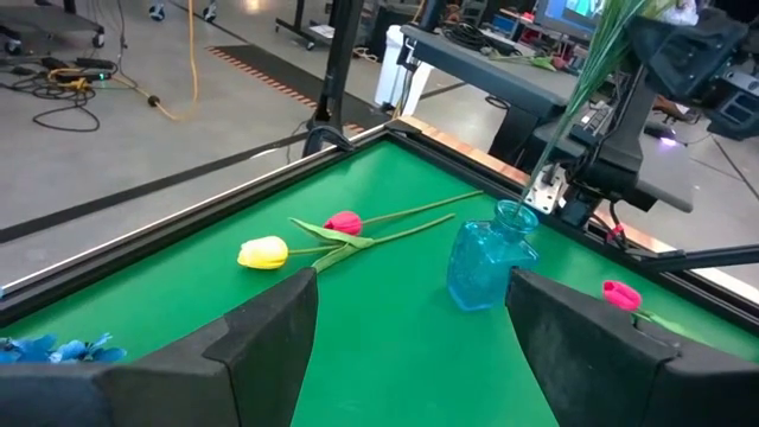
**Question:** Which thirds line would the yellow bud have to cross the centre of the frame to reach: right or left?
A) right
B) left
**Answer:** A

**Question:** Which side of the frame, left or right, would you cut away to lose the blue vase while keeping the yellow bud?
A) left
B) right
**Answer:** B

